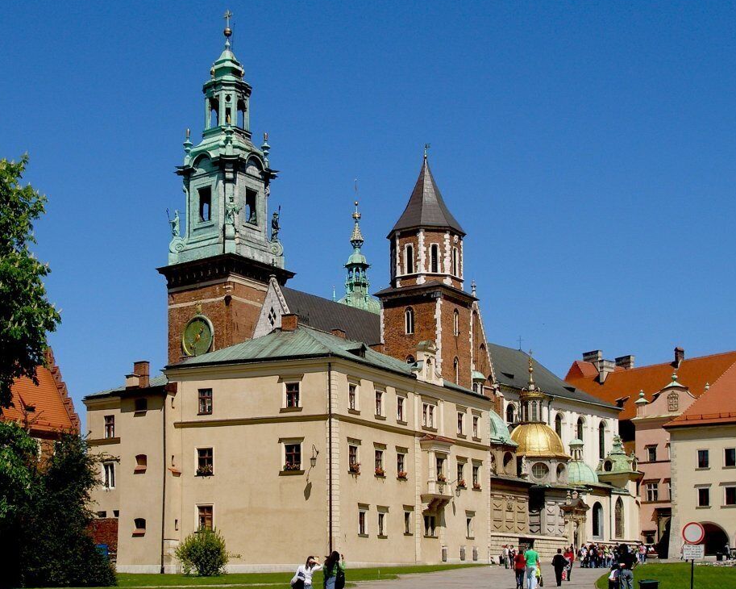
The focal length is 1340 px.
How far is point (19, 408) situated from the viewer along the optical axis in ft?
250

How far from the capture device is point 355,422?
66176 millimetres

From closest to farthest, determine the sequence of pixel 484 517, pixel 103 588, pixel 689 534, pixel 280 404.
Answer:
pixel 689 534 → pixel 103 588 → pixel 280 404 → pixel 484 517

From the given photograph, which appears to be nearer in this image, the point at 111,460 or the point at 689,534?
the point at 689,534

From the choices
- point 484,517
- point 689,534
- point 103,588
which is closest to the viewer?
point 689,534

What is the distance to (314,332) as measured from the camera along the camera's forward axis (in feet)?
233

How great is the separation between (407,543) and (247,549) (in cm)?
998

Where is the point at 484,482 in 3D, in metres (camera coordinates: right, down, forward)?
(6.91, 11.16, 79.63)

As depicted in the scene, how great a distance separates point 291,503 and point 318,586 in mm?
17273

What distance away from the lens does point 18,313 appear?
4718 centimetres

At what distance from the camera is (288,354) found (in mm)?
66199

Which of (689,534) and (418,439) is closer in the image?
(689,534)

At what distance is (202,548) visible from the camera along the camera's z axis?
59757 mm

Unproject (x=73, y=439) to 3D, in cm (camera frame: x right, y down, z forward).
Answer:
(-1218, 599, 5545)

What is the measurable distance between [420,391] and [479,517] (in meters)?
9.77

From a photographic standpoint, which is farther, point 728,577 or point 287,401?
point 287,401

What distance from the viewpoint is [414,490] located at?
71652 mm

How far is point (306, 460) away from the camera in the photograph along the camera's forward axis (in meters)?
64.1

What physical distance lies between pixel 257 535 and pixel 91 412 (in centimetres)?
1344

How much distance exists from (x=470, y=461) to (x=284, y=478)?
55.6 feet

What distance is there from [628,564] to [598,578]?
17.1 m

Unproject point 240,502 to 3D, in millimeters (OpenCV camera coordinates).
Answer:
(-6162, 10044, 64754)

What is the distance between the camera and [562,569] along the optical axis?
165 feet
